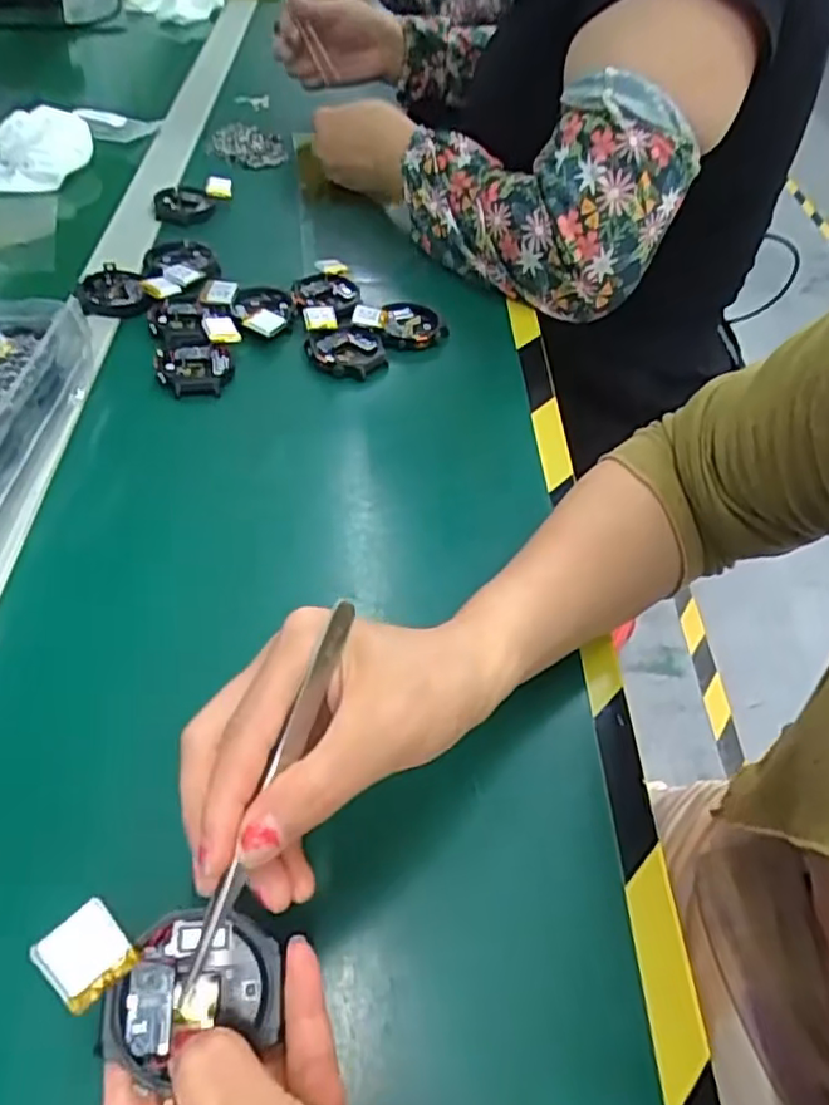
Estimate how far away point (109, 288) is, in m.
0.528
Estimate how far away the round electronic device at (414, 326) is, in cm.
54.8
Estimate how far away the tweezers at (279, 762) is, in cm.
24.3
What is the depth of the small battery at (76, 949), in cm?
22.3
